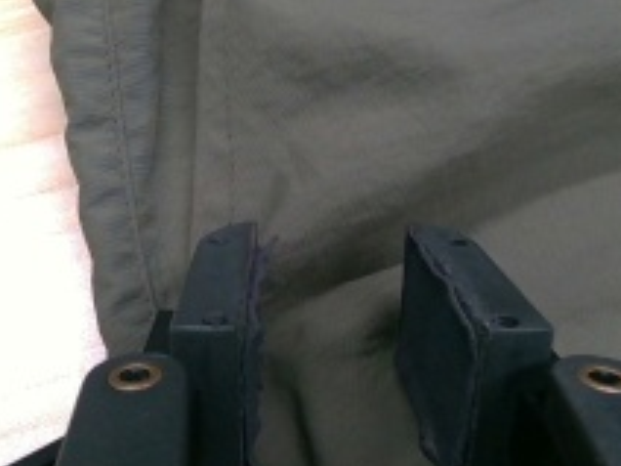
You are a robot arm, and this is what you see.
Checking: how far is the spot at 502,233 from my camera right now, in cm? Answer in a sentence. The range from the camera to the spot at 502,233 is 11.8 cm.
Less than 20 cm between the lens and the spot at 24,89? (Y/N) Y
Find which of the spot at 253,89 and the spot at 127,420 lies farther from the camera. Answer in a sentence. From the camera's viewpoint, the farther of the spot at 253,89 and the spot at 127,420 is the spot at 253,89.
